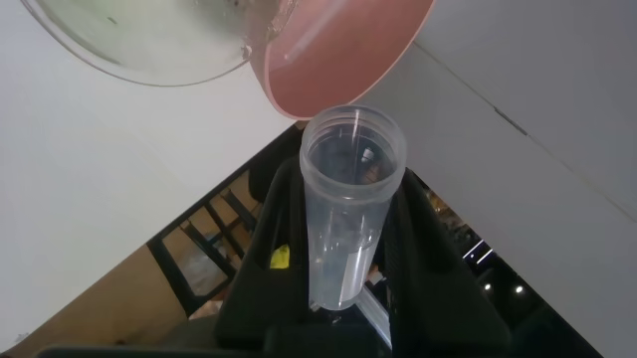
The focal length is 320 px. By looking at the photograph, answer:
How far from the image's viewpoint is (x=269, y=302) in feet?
0.239

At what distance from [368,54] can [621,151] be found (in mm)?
235

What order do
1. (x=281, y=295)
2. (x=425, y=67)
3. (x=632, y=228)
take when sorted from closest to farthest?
(x=281, y=295)
(x=632, y=228)
(x=425, y=67)

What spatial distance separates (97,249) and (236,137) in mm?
180

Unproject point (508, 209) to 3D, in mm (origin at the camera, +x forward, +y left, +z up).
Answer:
(437, -261, -36)

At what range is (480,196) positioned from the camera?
464 millimetres

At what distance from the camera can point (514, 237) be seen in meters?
0.453

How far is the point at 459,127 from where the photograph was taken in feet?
1.406

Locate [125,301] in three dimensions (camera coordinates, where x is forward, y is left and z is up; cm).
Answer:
(116.4, 69.2, -43.4)

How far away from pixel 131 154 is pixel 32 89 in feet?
0.292

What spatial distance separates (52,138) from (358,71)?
0.747 feet

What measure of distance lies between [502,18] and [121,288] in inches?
52.18

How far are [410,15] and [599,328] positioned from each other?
1.532 feet

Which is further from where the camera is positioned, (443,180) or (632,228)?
(443,180)

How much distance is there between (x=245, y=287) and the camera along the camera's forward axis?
0.076 meters

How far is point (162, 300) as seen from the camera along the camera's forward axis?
1237 millimetres

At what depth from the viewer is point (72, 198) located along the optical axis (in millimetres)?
255

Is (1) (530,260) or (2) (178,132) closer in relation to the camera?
(2) (178,132)

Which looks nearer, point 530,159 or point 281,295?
point 281,295

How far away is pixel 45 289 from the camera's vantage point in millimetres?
317

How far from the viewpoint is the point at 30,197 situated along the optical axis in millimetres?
229

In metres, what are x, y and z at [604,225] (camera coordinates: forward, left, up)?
(0.344, -0.310, -0.046)

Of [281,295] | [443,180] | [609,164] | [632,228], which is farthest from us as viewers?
[443,180]
